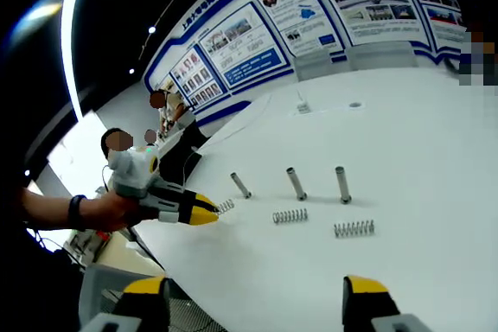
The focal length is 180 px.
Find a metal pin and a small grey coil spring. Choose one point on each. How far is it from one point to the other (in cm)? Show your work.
Metal pin: pixel (300, 192), depth ≈ 27.8 cm
Small grey coil spring: pixel (294, 215), depth ≈ 26.6 cm
Gap across the image ≈ 3.7 cm
Depth gap = 27.8 - 26.6 = 1.2 cm
Straight-line distance = sqrt(gap across the image^2 + depth gap^2) = sqrt(3.7^2 + 1.2^2) = 3.9 cm
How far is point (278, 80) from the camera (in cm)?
213.1
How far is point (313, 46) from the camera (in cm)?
150.5
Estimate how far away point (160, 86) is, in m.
3.229
